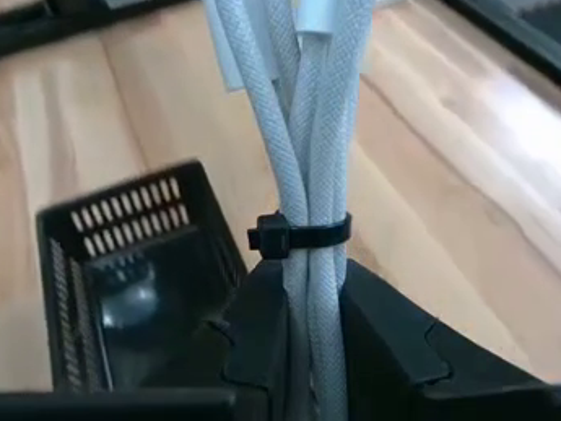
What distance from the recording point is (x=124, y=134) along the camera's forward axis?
46.3 cm

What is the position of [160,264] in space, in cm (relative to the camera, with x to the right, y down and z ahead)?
(-8.4, 3.7, 36.6)

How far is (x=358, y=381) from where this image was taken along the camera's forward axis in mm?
81

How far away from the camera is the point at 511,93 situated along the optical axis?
1.497 ft

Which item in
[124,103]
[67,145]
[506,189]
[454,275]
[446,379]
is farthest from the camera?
[124,103]

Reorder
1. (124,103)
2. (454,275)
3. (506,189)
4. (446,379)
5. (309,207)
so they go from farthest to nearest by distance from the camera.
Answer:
(124,103), (506,189), (454,275), (309,207), (446,379)

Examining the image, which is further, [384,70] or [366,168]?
[384,70]

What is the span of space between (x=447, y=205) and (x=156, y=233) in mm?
209

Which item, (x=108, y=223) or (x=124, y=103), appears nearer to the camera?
(x=108, y=223)

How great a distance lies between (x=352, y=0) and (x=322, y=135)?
0.068ft

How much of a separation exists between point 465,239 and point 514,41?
233mm

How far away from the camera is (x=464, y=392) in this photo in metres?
0.059

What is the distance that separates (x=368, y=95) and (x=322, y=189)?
40.3cm

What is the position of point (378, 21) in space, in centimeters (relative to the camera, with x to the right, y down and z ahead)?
(10.1, -19.6, 54.4)

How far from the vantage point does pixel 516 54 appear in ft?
1.601

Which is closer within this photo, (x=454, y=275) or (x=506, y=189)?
(x=454, y=275)

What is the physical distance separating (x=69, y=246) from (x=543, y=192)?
1.096ft

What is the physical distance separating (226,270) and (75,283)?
9.7 cm

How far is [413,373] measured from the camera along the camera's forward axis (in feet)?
0.207

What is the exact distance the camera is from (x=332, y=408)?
88mm

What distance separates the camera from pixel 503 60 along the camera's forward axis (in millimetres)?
485

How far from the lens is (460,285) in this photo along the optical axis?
342 millimetres

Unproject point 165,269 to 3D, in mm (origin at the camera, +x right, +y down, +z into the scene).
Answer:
(-79, 40, 363)
